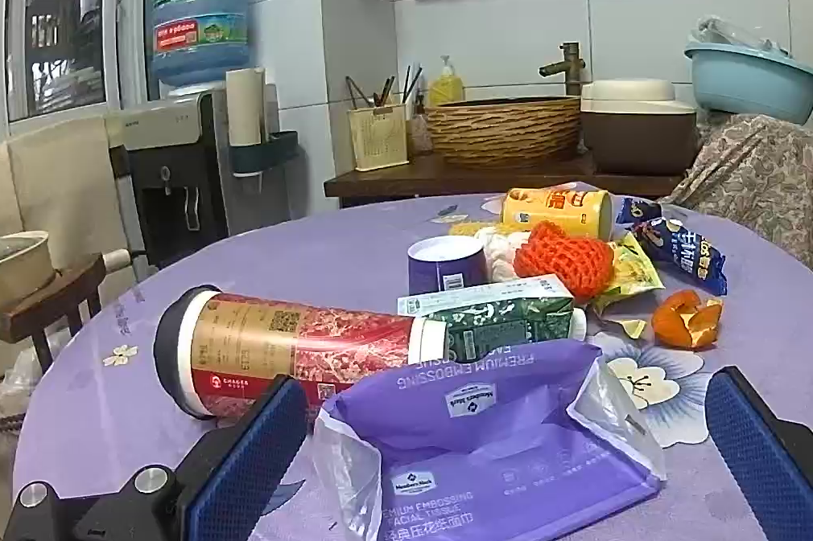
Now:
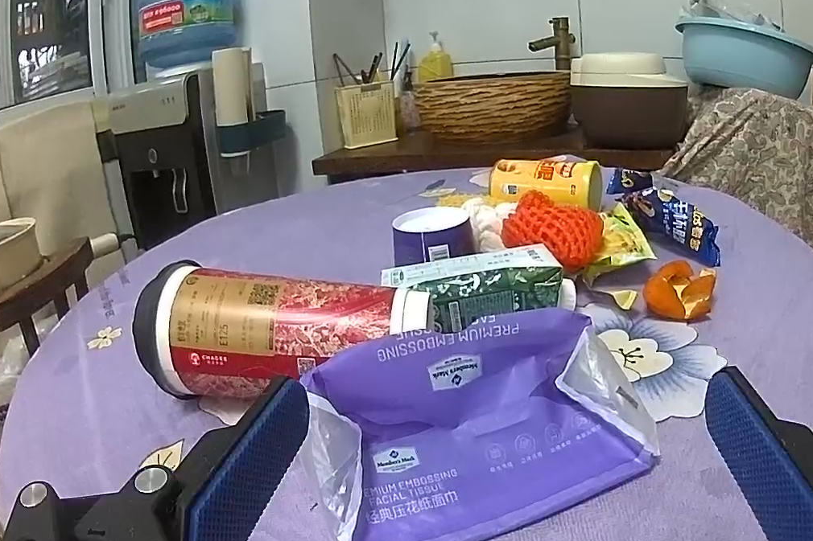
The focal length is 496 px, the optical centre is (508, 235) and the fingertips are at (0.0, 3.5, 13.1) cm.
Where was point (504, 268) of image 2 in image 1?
[517, 298]
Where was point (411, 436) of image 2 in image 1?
[429, 460]
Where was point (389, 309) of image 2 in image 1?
[408, 338]
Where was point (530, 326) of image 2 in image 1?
[544, 357]
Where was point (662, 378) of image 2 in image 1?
[669, 405]
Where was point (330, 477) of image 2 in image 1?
[351, 498]
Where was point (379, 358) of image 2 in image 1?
[399, 387]
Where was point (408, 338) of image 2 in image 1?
[427, 367]
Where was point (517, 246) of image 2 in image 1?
[529, 276]
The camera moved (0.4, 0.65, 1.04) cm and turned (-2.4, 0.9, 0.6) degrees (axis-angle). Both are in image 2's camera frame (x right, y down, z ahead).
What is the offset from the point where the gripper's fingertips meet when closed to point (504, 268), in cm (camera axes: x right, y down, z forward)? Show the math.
Match in image 1: (517, 298)
Lens distortion: small
With the camera's turn undone = (517, 298) rotated by (2.4, -0.9, -0.6) degrees = (510, 277)
Parallax in y = 277 − 268 = 9 px, too small to triangulate
Estimated depth ≈ 32.6 cm
Right of the camera = (x − centre x) × depth / focal length = (504 − 508) × 32.6 / 496 = -0.3 cm
Down from the camera = (y − centre y) × depth / focal length = (268 − 235) × 32.6 / 496 = 2.2 cm
From the fingertips = (right, down, depth) − fingertips = (-0.3, 2.2, 32.6) − (0.0, 3.5, 13.1) = (-0.3, -1.3, 19.5) cm
Between the fingers? no
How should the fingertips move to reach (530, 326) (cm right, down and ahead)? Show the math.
Match in image 1: (544, 357)
Lens distortion: small
With the camera's turn undone = (544, 357) rotated by (2.4, -0.9, -0.6) degrees = (537, 335)
Parallax in y = 335 − 326 = 9 px, too small to triangulate
Estimated depth ≈ 23.7 cm
Right of the camera = (x − centre x) × depth / focal length = (530 − 508) × 23.7 / 496 = 1.1 cm
Down from the camera = (y − centre y) × depth / focal length = (326 − 235) × 23.7 / 496 = 4.3 cm
From the fingertips = (right, down, depth) − fingertips = (1.1, 4.3, 23.7) − (0.0, 3.5, 13.1) = (1.1, 0.8, 10.6) cm
Between the fingers? no
